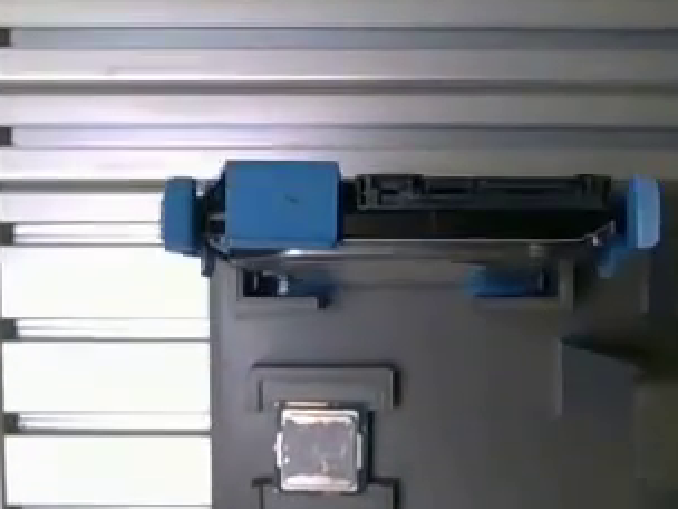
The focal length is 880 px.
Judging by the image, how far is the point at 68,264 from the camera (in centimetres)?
37.2

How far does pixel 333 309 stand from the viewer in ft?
1.171

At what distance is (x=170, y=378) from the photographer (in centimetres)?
36.8

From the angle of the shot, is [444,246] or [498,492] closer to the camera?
[444,246]

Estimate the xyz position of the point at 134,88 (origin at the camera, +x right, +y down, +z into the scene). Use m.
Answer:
(-0.083, -0.067, 0.373)

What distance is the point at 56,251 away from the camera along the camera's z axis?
37.2 centimetres

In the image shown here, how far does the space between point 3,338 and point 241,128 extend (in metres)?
0.133

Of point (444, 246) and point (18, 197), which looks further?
point (18, 197)

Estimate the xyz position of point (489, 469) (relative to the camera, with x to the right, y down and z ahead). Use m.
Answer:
(0.062, 0.088, 0.353)

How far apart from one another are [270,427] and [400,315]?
0.069 m

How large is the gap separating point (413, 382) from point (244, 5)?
168 millimetres

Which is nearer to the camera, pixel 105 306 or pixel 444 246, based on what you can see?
pixel 444 246

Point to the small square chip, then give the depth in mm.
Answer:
(317, 447), 345 mm

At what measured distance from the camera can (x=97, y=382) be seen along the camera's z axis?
1.212ft

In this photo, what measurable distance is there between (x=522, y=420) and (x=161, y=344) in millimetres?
153

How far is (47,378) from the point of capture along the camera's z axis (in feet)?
1.216

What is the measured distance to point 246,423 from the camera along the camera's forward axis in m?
0.356

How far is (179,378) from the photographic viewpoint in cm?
36.8
